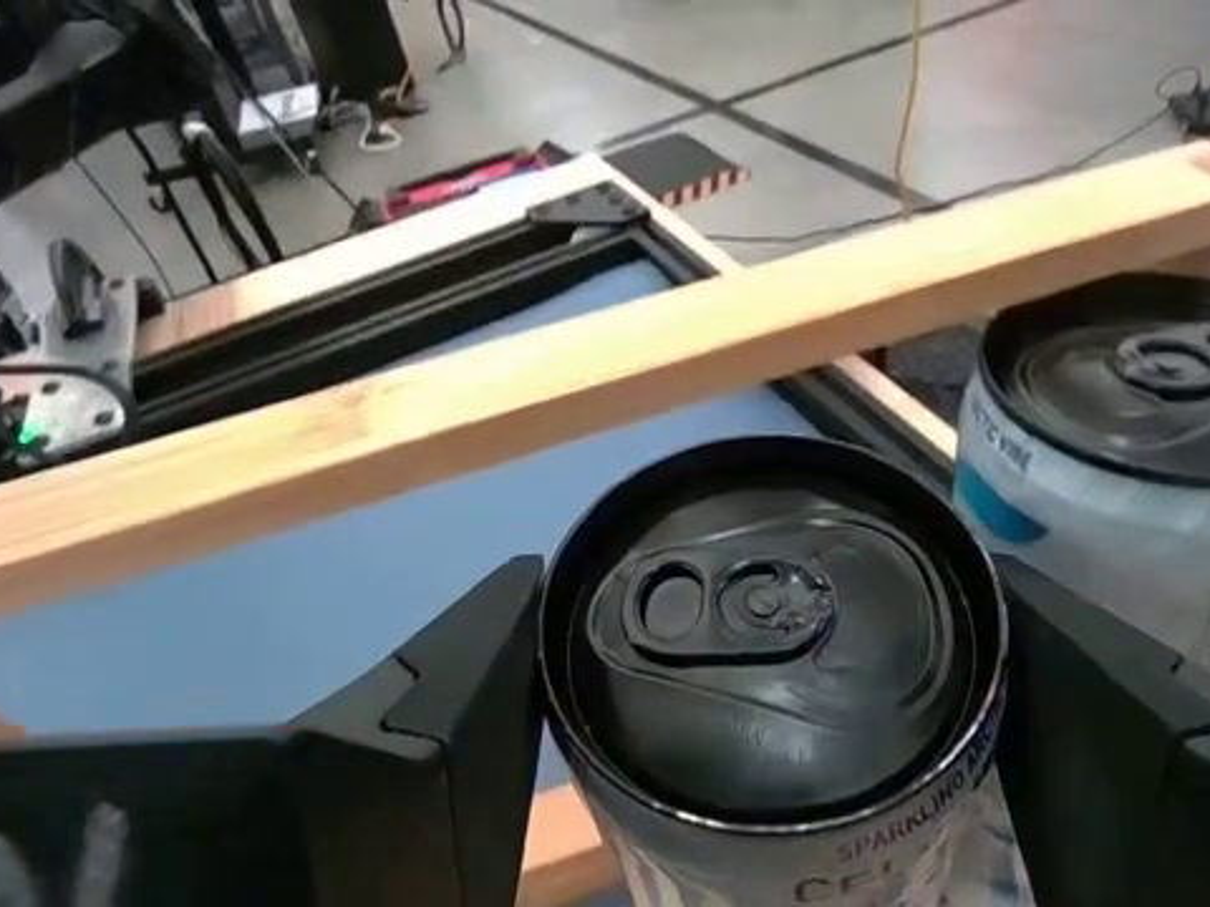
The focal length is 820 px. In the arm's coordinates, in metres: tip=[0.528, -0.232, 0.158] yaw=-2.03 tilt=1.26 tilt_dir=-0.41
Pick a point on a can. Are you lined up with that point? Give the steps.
Can: at (765, 661)
Where the gripper would land, going straight down: (757, 596)
Gap right in the image: about 0.001 m
Gap up in the image: about -0.020 m
Image right, in the arm's axes = (cos(yaw), sin(yaw)) = (cos(-2.03), sin(-2.03)) = (-0.443, -0.896)
Image up, in the arm's axes = (-sin(yaw), cos(yaw)) = (0.896, -0.443)
Move = gap right * image right + gap up * image up = 0.001 * (-0.443, -0.896) + (-0.020) * (0.896, -0.443) = (-0.018, 0.008) m
New position = tip + move = (0.528, -0.232) + (-0.018, 0.008) = (0.510, -0.224) m
Distance to move = sqrt((-0.018)^2 + 0.008^2) = 0.01970 m
Lined up (within 0.02 m)? 0.01970 < 0.02, so yes
